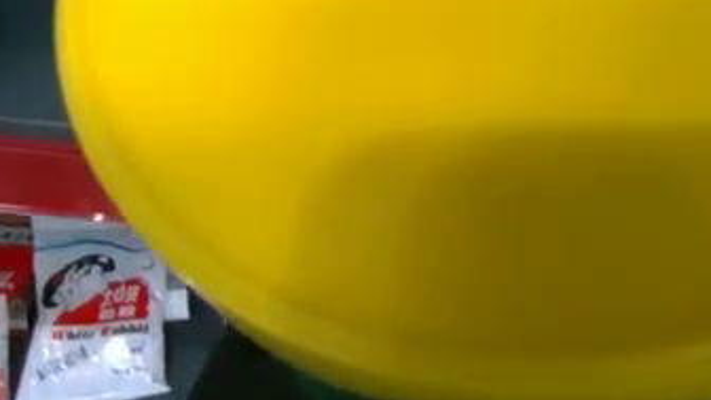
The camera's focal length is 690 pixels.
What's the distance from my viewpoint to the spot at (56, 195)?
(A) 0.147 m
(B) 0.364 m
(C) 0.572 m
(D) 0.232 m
B

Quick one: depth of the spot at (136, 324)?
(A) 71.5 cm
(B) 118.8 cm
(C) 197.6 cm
A

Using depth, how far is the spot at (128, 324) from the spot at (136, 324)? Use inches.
0.3 in.

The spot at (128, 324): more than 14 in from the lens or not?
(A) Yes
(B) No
A

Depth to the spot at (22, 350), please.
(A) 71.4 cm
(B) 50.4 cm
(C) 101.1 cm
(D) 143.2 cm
A

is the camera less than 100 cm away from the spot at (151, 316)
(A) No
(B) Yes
B

